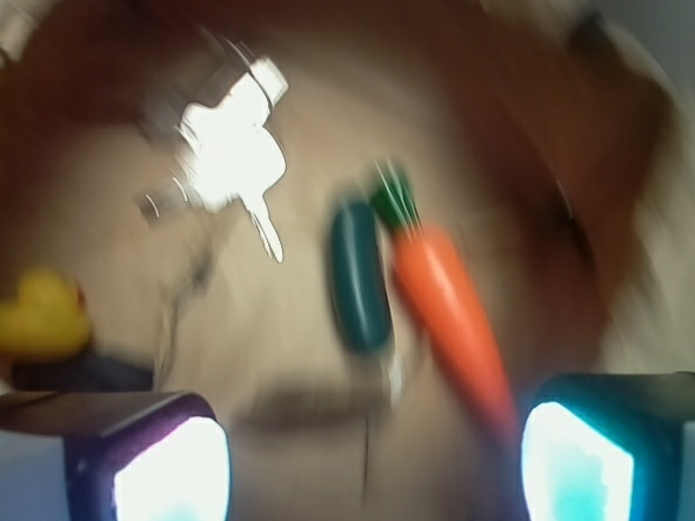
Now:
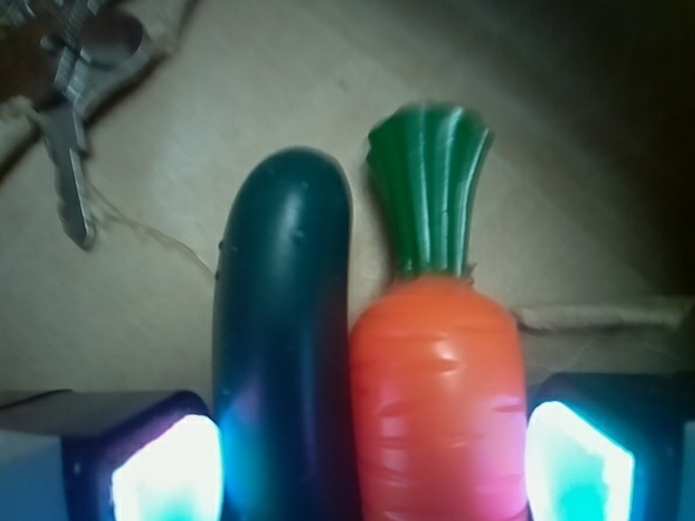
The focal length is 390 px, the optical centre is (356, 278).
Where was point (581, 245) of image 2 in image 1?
[463, 205]
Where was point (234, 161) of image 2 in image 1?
[316, 204]
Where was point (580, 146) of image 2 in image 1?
[452, 163]
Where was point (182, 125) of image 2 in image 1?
[290, 194]
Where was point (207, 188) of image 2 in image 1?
[309, 218]
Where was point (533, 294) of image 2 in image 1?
[448, 230]
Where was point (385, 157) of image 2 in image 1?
[378, 189]
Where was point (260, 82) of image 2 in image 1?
[315, 168]
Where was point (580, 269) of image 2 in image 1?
[465, 215]
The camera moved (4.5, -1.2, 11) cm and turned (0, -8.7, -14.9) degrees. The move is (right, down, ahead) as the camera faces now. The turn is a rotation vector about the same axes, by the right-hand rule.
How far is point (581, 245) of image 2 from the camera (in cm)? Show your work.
Match in image 1: (463, 205)
Lens distortion: small
Without the rotation = (463, 205) rotated by (0, 8.7, 14.9) degrees = (546, 240)
Shift in x = 546 - 581 = -35 px
Pixels from centre = 546 - 356 = 190 px
Depth = (focal length * move right - pixels from centre * move ahead) / shift = (390 * 4.5 - 190 * 11) / (-35) = (1755 - 2090) / (-35) = -335 / (-35) = 9.6 cm
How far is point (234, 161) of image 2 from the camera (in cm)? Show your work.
Match in image 1: (316, 204)
Lens distortion: small
Without the rotation = (316, 204) rotated by (0, 8.7, 14.9) degrees = (395, 204)
Shift in x = 395 - 234 = 161 px
Pixels from centre = 395 - 356 = 39 px
Depth = (focal length * move right - pixels from centre * move ahead) / shift = (390 * 4.5 - 39 * 11) / 161 = (1755 - 429) / 161 = 1326 / 161 = 8.2 cm
